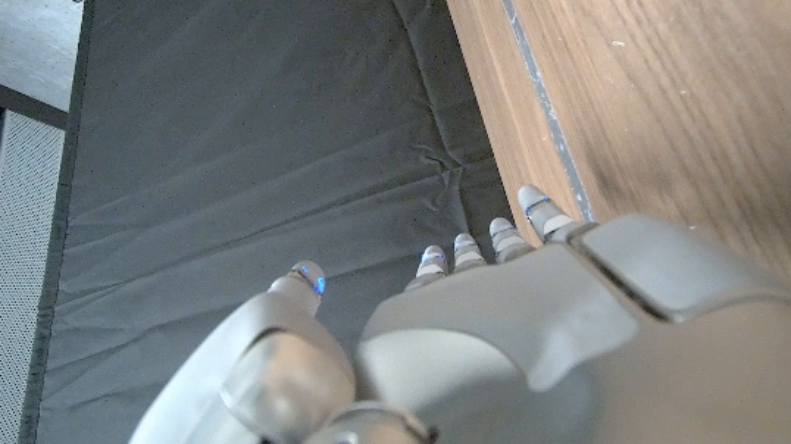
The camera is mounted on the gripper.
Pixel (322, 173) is 0.29 meters above the table.
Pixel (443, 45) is 0.03 meters above the table.
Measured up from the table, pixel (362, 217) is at 0.23 meters.
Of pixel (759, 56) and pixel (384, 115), pixel (384, 115) is higher.
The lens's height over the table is 0.10 meters.
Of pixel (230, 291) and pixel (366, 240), pixel (230, 291) is higher.
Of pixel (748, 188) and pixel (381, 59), pixel (748, 188) is lower.
